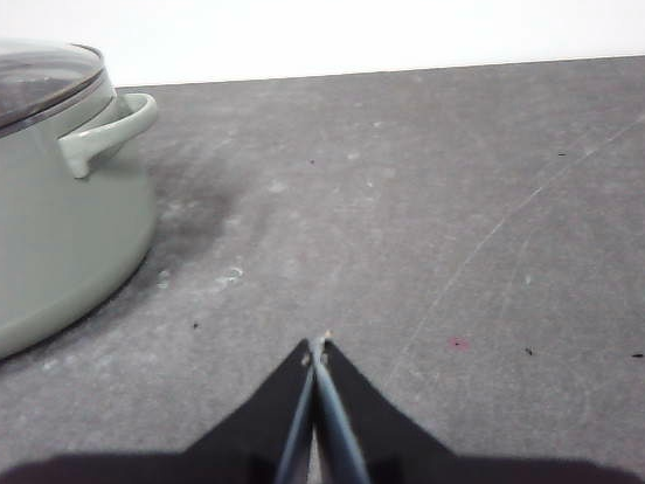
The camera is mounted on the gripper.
pixel column 104, row 177 observed depth (m): 0.314
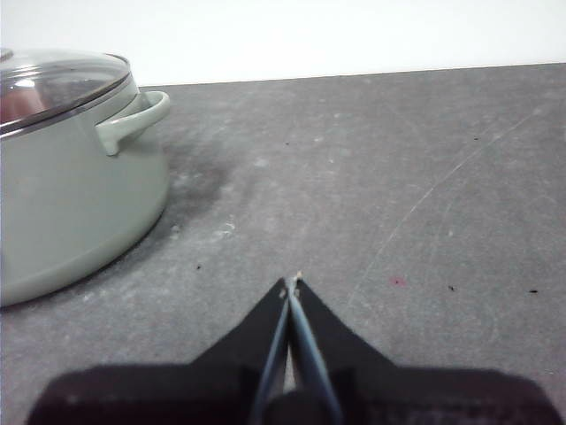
pixel column 492, row 335 observed depth (m): 0.249
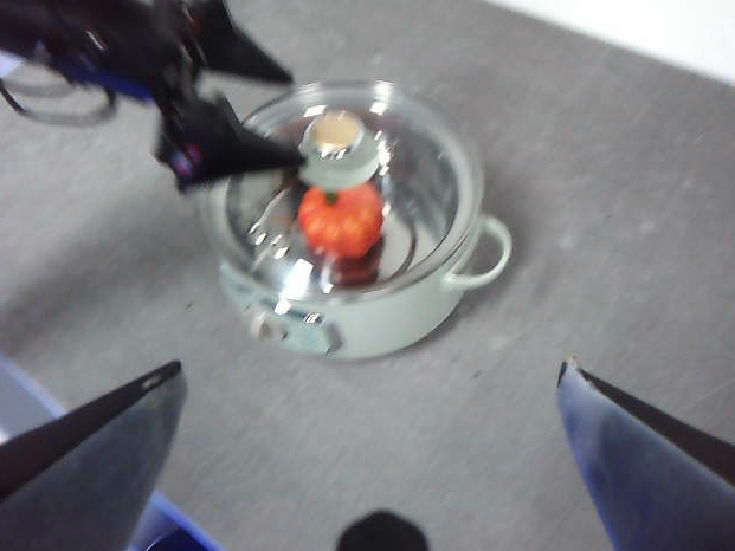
pixel column 72, row 30 observed depth (m): 0.318
